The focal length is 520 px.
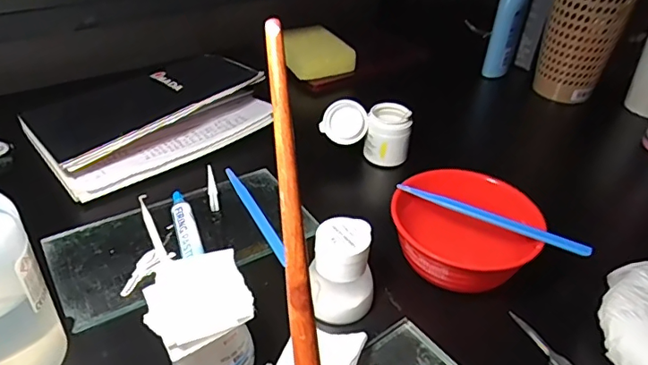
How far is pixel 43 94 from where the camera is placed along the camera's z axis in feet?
1.690

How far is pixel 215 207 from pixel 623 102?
1.747 feet

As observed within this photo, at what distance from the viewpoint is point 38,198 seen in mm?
455

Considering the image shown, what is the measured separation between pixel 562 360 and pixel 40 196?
436mm

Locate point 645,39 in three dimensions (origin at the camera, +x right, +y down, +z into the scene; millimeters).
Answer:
(390, -173, 630)

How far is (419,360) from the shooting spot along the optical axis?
13.34 inches

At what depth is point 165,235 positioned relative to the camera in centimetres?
41.8

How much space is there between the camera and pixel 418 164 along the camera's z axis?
846 mm

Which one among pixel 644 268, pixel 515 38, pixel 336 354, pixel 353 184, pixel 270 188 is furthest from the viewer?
pixel 515 38

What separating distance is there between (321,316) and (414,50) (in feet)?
1.739

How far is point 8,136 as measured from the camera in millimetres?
479

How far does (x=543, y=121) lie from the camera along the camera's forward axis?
2.229 ft

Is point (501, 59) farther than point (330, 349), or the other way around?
point (501, 59)

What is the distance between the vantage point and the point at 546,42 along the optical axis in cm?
63.4

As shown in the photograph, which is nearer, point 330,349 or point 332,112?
point 330,349

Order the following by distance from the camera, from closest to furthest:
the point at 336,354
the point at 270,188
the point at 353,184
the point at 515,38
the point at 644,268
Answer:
the point at 336,354, the point at 644,268, the point at 270,188, the point at 353,184, the point at 515,38

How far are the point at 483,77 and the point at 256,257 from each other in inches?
17.66

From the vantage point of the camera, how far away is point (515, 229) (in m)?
0.372

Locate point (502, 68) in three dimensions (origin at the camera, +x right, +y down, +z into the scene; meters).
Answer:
(0.236, -0.151, 0.688)

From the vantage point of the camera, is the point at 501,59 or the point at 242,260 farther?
the point at 501,59

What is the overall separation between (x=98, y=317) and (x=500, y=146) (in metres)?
0.583

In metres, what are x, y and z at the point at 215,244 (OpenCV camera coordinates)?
(-0.087, 0.050, 0.414)

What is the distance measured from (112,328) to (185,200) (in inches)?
4.99
